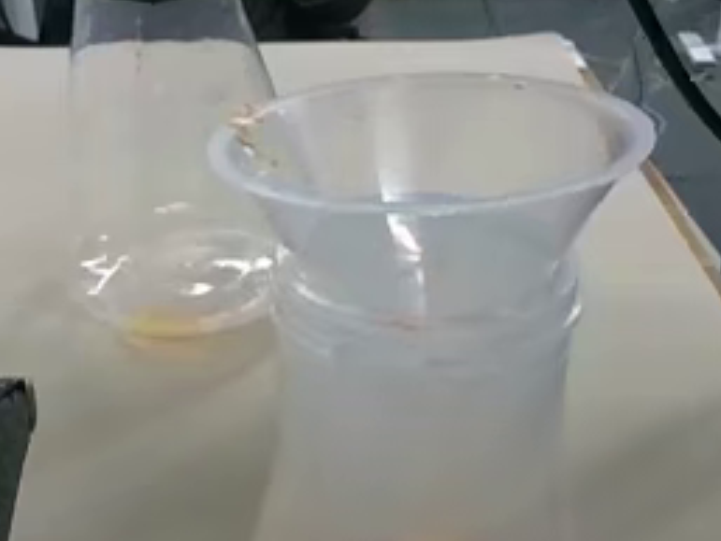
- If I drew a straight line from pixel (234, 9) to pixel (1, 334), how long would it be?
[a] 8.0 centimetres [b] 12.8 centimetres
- [b]
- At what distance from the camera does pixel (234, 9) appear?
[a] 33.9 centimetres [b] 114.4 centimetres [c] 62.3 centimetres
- [a]
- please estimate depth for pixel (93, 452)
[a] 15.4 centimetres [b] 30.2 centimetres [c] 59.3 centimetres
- [b]
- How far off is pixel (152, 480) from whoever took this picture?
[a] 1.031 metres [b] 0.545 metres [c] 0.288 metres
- [c]
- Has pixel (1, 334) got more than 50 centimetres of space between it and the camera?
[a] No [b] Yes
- [a]
